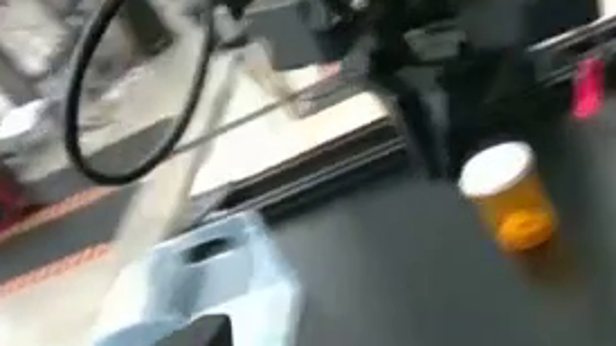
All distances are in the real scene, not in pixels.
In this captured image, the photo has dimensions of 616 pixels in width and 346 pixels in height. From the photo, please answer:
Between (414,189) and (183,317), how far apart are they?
24.1 cm

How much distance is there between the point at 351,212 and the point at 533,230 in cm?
20.7

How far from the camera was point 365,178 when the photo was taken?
2.329ft

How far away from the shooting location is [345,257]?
0.63 metres

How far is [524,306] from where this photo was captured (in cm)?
47.5

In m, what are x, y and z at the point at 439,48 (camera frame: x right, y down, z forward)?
(0.064, -0.060, 0.350)

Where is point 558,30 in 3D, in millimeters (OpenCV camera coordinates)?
(108, -61, 307)

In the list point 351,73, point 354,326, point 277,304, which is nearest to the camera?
point 351,73

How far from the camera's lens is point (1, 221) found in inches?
146.80

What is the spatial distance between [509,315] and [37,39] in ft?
14.80

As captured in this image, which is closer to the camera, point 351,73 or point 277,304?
point 351,73

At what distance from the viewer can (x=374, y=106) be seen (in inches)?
31.44

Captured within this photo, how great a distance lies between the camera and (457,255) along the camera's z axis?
553 mm

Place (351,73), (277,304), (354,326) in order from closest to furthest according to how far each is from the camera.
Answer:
(351,73)
(354,326)
(277,304)

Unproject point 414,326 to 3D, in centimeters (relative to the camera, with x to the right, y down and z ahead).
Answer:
(7.8, 11.2, 51.9)

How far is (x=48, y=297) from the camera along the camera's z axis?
291.2 centimetres

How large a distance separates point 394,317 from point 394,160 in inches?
7.95

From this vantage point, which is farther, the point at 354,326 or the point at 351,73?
the point at 354,326

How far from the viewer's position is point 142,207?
3.07m

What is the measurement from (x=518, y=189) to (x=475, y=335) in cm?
10.4

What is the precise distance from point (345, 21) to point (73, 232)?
122.84 inches

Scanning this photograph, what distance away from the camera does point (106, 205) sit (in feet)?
10.81
